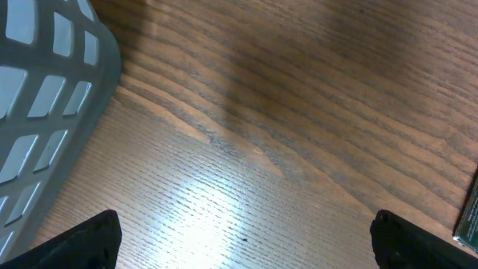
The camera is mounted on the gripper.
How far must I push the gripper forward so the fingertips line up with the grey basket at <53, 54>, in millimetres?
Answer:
53 millimetres
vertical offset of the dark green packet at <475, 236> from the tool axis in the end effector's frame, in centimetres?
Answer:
down: 6.5 centimetres
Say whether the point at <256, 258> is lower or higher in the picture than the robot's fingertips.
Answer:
lower
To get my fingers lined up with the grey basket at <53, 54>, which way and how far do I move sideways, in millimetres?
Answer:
left: 88 millimetres
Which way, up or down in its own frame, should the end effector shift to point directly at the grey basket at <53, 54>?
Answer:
up
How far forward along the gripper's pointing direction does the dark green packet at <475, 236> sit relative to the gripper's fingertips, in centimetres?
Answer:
5.4 centimetres
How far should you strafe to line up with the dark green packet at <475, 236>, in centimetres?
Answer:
right: 15.5 centimetres
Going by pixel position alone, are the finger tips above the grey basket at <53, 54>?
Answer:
no
